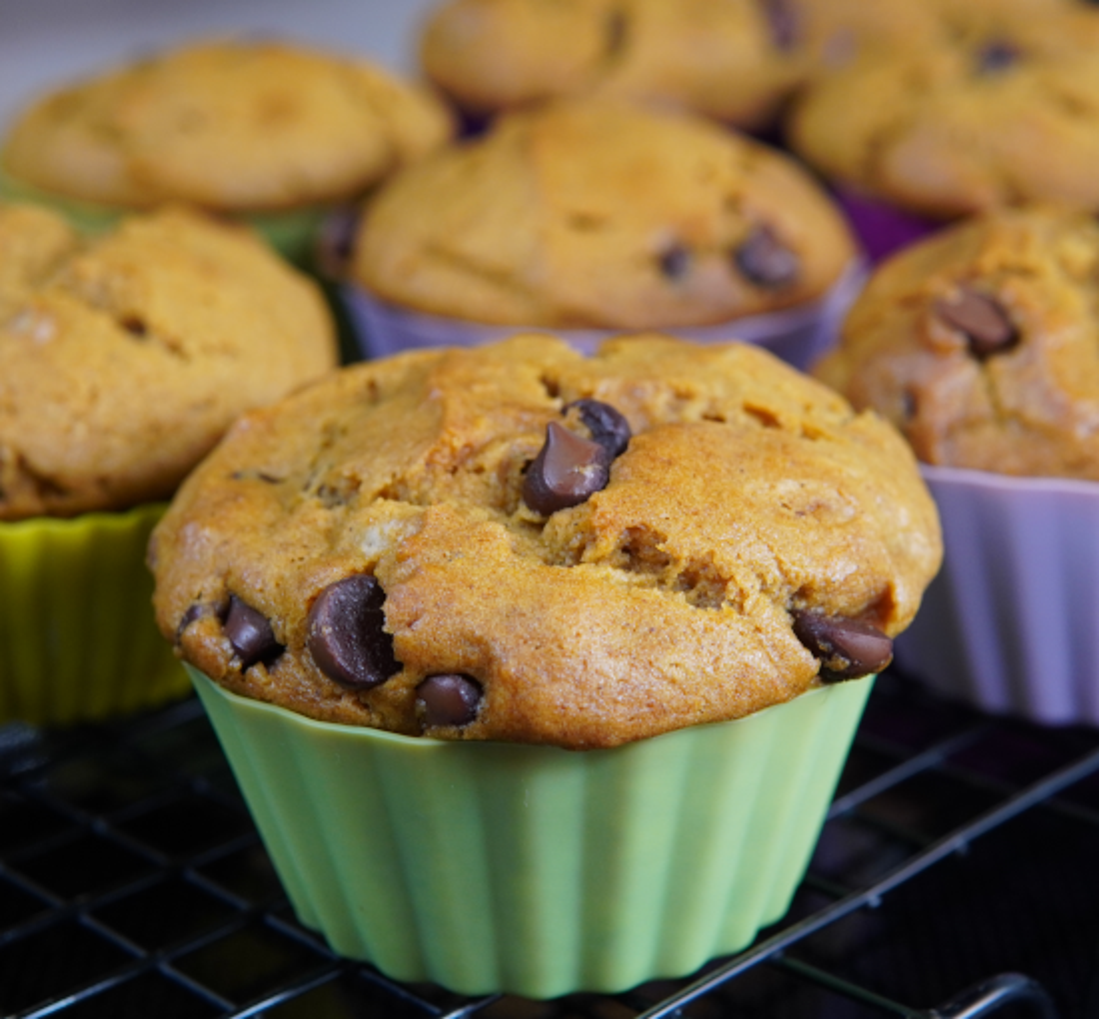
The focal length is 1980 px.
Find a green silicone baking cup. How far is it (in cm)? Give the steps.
Location: (542, 838)
Edge pixels: (266, 844), (818, 832)
Span in pixels = √((818 - 266)² + (844 - 832)²) = 552 px
Physical span ≈ 5.5 cm
Distance = focal length × physical span / span in pixels = 1980 × 5.5 / 552 = 19.7 cm
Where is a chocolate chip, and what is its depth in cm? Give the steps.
Location: (352, 634)
Edge pixels: (342, 580), (362, 688)
Span in pixels = √((362 - 342)² + (688 - 580)²) = 110 px
Physical span ≈ 1.0 cm
Distance = focal length × physical span / span in pixels = 1980 × 1.0 / 110 = 18.0 cm
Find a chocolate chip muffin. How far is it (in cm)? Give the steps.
Location: (546, 540)
Edge pixels: (150, 558), (936, 522)
Span in pixels = √((936 - 150)² + (558 - 522)²) = 787 px
Physical span ≈ 7.7 cm
Distance = focal length × physical span / span in pixels = 1980 × 7.7 / 787 = 19.4 cm
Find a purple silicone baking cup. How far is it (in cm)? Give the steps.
Location: (758, 330)
Edge pixels: (354, 326), (842, 318)
Span in pixels = √((842 - 354)² + (326 - 318)²) = 488 px
Physical span ≈ 7.1 cm
Distance = focal length × physical span / span in pixels = 1980 × 7.1 / 488 = 28.8 cm
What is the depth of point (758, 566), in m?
0.191
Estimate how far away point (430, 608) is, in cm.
18.5
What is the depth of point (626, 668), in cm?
18.2
